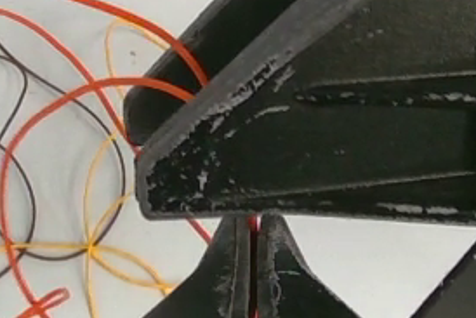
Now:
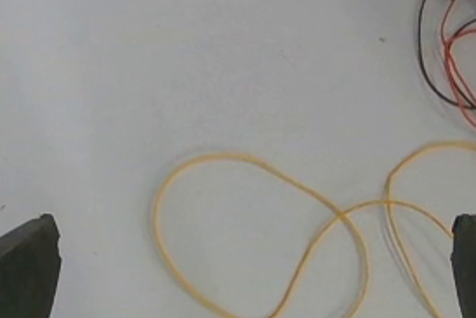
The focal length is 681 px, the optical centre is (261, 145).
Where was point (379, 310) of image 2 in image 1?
out of view
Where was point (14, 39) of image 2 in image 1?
out of view
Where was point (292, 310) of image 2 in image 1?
out of view
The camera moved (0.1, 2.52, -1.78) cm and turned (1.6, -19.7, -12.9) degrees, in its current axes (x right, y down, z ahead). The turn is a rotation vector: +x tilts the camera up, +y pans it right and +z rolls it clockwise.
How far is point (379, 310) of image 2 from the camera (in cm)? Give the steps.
In image 1: out of view, so can't triangulate
Depth ≈ 39.4 cm
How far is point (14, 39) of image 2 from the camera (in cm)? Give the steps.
In image 1: out of view, so can't triangulate
Depth ≈ 39.4 cm
